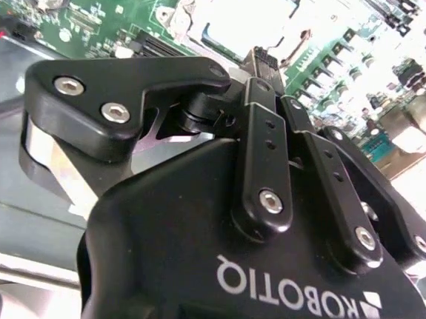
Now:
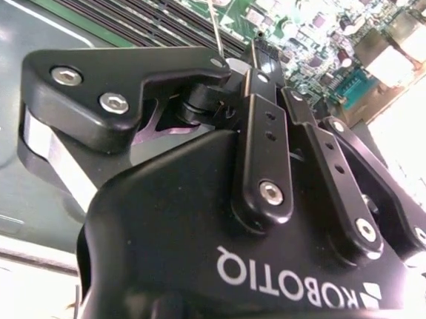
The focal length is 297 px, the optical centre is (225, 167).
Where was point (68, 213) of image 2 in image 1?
hidden
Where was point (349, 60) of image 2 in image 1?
[376, 130]
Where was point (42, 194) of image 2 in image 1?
hidden
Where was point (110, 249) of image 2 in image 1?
on the gripper
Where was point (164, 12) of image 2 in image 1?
hidden
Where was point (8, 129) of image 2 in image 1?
hidden
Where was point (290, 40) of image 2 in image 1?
[328, 113]
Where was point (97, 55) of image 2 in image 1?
on the gripper
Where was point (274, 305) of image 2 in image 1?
on the gripper
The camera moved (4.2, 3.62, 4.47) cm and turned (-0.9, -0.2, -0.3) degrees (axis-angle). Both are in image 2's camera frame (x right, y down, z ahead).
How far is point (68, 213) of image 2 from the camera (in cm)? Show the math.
In image 1: hidden, so can't triangulate
Depth ~ 11.2 cm
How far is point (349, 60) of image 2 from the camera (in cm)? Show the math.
In image 1: (376, 130)
Lens distortion: small
With the camera's turn undone = (376, 130) rotated by (0.9, 0.2, 0.3) degrees = (378, 126)
Shift in y = 126 - 60 = 66 px
Pixels from centre = 126 - 167 = -41 px
Depth = (focal length * move down - pixels from centre * move ahead) / shift = (297 * 3.62 - (-41) * 4.47) / 66 = (1075.14 - (-183.27)) / 66 = 1258.41 / 66 = 19.1 cm
